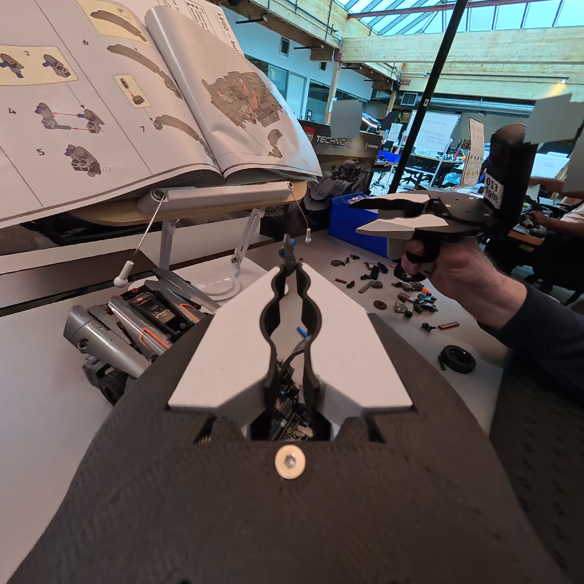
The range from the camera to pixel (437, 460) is 0.053 metres.
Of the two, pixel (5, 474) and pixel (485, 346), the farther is pixel (485, 346).
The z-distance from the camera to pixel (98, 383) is 0.227 metres.
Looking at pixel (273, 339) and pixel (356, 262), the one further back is pixel (356, 262).
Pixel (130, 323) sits 0.217 metres from the camera.
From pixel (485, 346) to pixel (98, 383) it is 0.533 metres.
